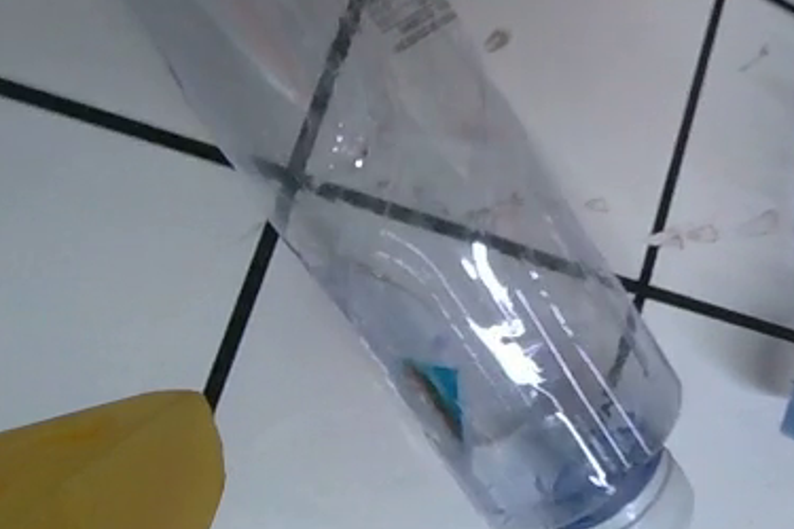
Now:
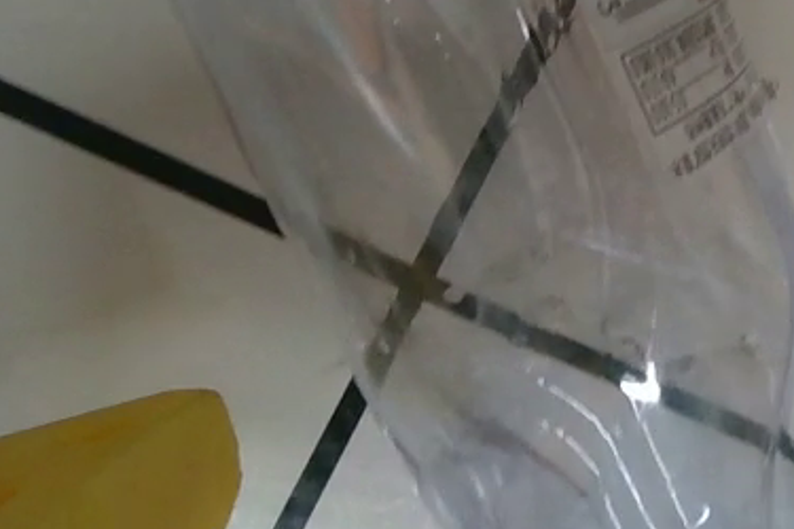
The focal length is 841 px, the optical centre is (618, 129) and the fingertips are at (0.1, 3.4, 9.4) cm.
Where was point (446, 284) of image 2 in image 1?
[311, 177]
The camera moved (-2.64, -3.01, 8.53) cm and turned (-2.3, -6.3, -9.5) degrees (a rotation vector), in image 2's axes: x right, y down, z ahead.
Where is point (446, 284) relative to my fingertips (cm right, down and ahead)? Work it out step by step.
In image 1: (311, 177)
Lens distortion: small
Corrected for the turn = (311, 177) rotated by (2.3, 6.3, 9.5) degrees = (411, 100)
Parallax in y = 100 - 284 = -184 px
Pixels from centre = 100 - 129 = -29 px
Depth = (focal length × move down - pixels from centre × move ahead) / parallax = (841 × (-3.01) - (-29) × 8.53) / (-184) = (-2531.41 - (-247.37)) / (-184) = -2284.04 / (-184) = 12.4 cm
Right of the camera = (x - centre x) × depth / focal length = (446 - 618) × 12.4 / 841 = -2.5 cm
Down from the camera = (y - centre y) × depth / focal length = (284 - 129) × 12.4 / 841 = 2.3 cm
From the fingertips = (right, down, depth) - fingertips = (-2.5, 2.3, 12.4) - (0.1, 3.4, 9.4) = (-2.6, -1.1, 3.0) cm
If I closed now, would that point be between the fingertips? no
